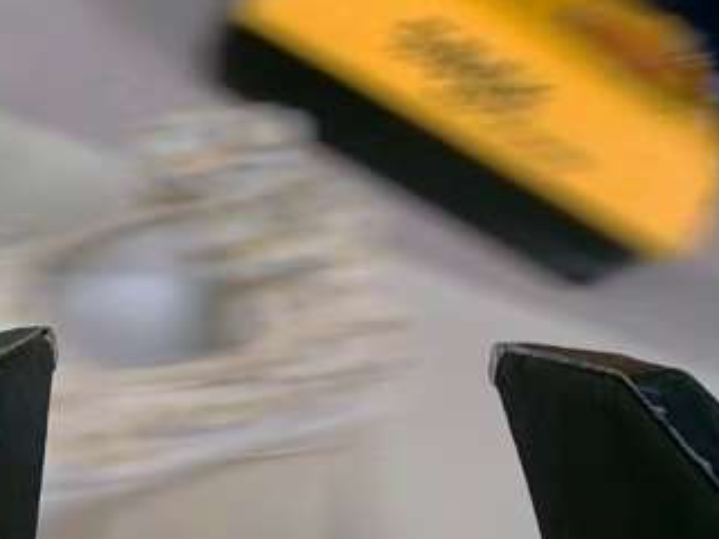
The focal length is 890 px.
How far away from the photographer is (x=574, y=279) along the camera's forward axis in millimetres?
342

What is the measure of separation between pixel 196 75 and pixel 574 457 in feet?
0.887

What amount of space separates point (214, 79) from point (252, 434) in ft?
0.563

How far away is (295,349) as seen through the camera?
23.1 cm

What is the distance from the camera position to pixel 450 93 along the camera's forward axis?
0.292m

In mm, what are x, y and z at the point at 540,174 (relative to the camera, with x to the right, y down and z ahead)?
(58, -31, 308)

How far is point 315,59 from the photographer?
0.914 ft

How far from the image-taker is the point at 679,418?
0.076m

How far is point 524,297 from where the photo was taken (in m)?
0.341

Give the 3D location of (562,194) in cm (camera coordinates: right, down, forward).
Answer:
(6.6, -2.5, 31.1)

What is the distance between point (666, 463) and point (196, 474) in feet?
0.460

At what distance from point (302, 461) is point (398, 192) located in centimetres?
12.9

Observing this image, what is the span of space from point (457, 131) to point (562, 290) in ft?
0.304

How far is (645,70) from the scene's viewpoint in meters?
0.336

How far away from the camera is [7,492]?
7.7 centimetres

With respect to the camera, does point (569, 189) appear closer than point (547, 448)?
No

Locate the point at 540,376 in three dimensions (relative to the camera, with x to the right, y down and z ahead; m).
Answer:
(0.019, 0.012, 0.099)

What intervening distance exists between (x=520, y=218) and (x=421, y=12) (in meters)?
0.081

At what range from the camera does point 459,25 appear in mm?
289
